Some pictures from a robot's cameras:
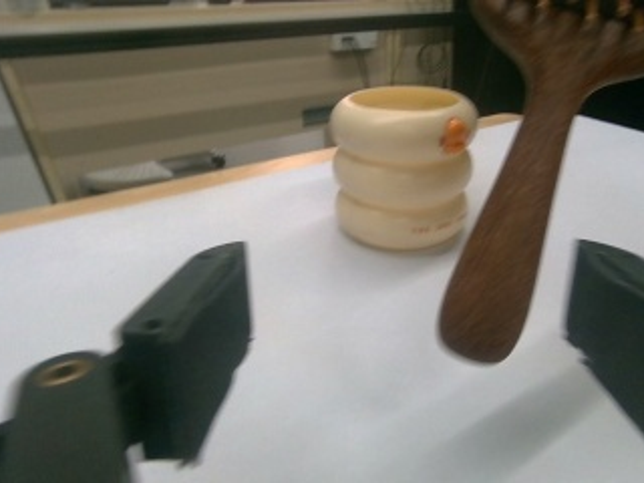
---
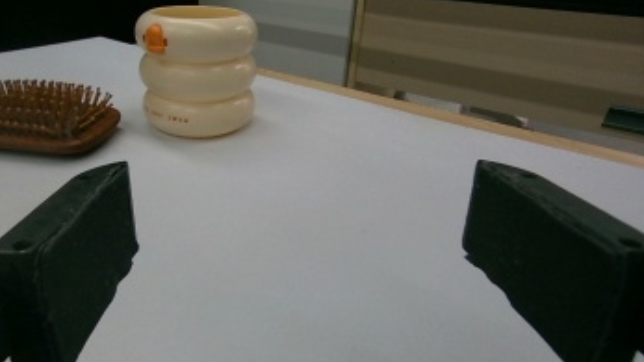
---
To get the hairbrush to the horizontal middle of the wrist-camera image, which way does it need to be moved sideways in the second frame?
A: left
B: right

B

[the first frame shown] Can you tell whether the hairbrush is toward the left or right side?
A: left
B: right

B

